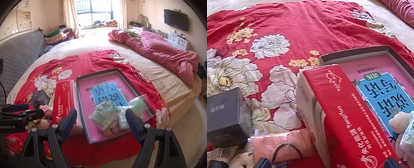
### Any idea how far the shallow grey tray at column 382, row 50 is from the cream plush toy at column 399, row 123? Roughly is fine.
About 24 centimetres apart.

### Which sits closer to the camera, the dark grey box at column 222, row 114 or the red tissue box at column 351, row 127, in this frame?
The red tissue box sits closer.

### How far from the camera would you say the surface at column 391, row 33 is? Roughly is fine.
53 centimetres from the camera.

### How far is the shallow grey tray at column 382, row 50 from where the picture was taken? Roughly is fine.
I'd estimate 41 centimetres.

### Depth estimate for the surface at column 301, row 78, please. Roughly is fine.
I'd say 23 centimetres.

